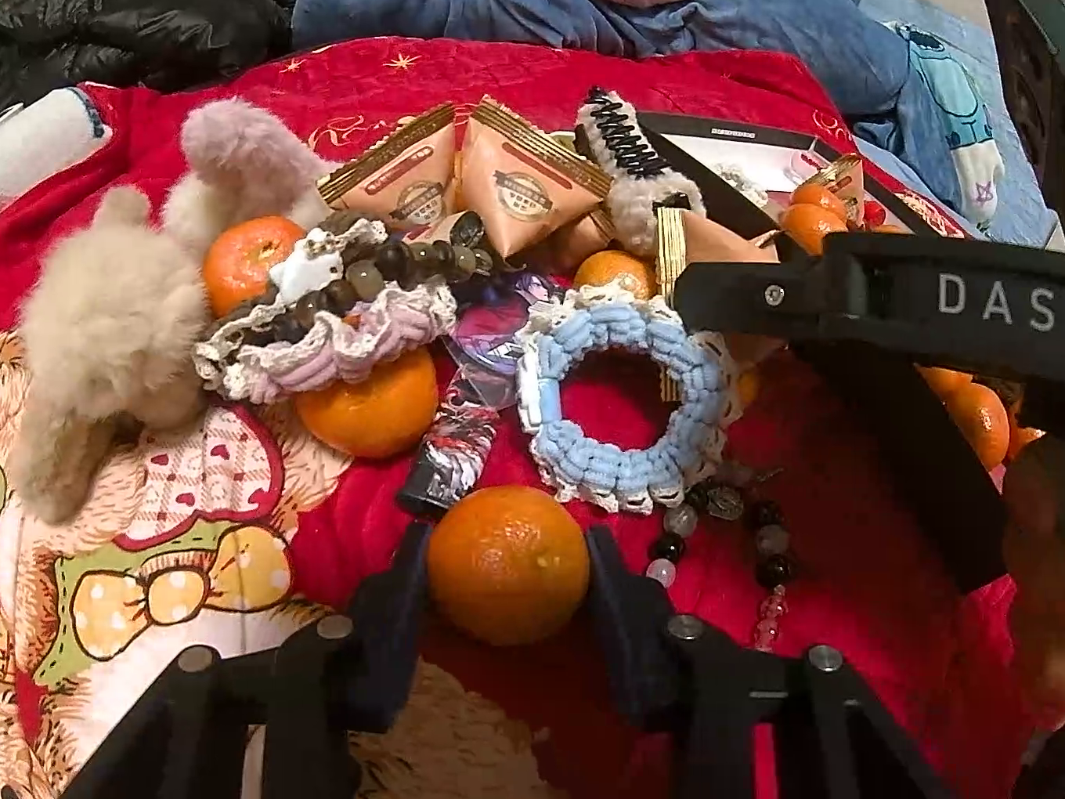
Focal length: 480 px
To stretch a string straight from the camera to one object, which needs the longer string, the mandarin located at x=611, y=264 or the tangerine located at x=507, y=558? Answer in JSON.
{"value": "the mandarin"}
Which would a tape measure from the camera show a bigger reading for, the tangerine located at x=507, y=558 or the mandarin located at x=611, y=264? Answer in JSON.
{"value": "the mandarin"}
